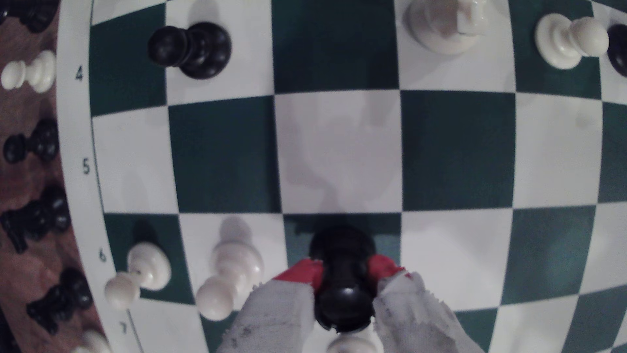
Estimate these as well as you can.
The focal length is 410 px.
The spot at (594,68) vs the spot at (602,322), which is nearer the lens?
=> the spot at (594,68)
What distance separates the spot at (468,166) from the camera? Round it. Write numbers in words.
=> twelve centimetres
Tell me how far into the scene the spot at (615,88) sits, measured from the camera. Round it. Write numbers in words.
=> ten centimetres
